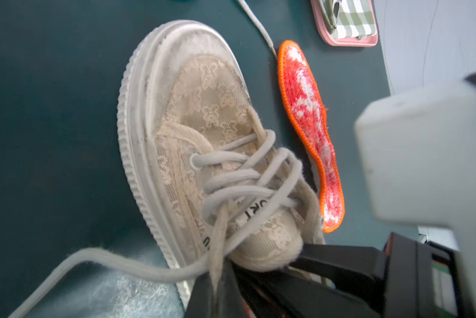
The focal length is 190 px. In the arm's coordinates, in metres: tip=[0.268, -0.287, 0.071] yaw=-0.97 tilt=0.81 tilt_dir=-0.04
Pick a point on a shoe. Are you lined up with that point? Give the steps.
Shoe: at (193, 136)
Where the gripper would land if it went straight down: (193, 257)
Error right in the picture ≈ -0.001 m
Error up in the picture ≈ 0.070 m
Picture right, in the arm's axes = (cos(yaw), sin(yaw)) = (cos(-0.97), sin(-0.97)) = (0.565, -0.825)
Picture up, in the arm's axes = (-sin(yaw), cos(yaw)) = (0.825, 0.565)
Move = error right × picture right + error up × picture up = -0.001 × (0.565, -0.825) + 0.070 × (0.825, 0.565) = (0.057, 0.040) m
Target = tip + move = (0.268, -0.287) + (0.057, 0.040) = (0.325, -0.247) m
Distance to move = √(0.057² + 0.040²) = 0.070 m
Lined up (within 0.02 m)? 0.070 ≥ 0.02, so no
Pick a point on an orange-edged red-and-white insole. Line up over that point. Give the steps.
Orange-edged red-and-white insole: at (302, 100)
Where the gripper would land if it went straight down: (193, 257)
Error right in the picture ≈ 0.156 m
Error up in the picture ≈ 0.141 m
Picture right, in the arm's axes = (cos(yaw), sin(yaw)) = (cos(-0.97), sin(-0.97)) = (0.565, -0.825)
Picture up, in the arm's axes = (-sin(yaw), cos(yaw)) = (0.825, 0.565)
Move = error right × picture right + error up × picture up = 0.156 × (0.565, -0.825) + 0.141 × (0.825, 0.565) = (0.204, -0.049) m
Target = tip + move = (0.268, -0.287) + (0.204, -0.049) = (0.472, -0.336) m
Distance to move = √(0.204² + (-0.049)²) = 0.210 m
Lined up already (within 0.02 m)? 0.210 ≥ 0.02, so no
